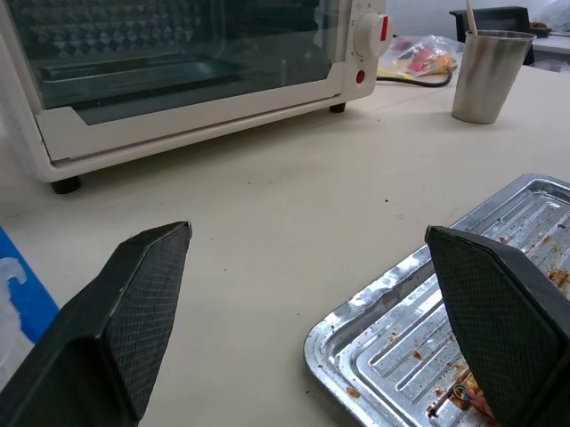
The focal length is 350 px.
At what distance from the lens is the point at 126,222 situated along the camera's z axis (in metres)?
0.241

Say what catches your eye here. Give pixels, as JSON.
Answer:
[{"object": "wooden skewer", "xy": [472, 25]}]

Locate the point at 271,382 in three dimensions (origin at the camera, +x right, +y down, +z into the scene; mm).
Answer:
(-6, 69, 144)

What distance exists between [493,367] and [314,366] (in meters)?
0.084

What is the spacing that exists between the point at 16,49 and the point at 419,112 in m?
0.393

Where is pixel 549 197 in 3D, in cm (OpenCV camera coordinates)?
(19.3, -1.4, 25.6)

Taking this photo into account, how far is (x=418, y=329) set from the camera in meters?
0.163

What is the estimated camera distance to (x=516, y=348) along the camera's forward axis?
64 mm

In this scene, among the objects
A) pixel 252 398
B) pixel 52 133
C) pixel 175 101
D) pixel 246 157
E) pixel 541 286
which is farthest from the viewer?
pixel 246 157

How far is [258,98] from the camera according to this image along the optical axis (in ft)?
1.000

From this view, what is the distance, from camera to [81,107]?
223mm

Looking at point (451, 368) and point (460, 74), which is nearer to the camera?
point (451, 368)

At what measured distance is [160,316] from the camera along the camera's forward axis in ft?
0.254

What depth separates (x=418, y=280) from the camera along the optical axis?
7.32 inches

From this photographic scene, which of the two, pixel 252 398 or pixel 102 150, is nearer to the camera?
pixel 252 398

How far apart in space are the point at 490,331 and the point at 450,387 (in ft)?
0.285

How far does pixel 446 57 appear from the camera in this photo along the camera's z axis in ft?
1.927

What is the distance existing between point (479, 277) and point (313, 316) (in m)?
0.107
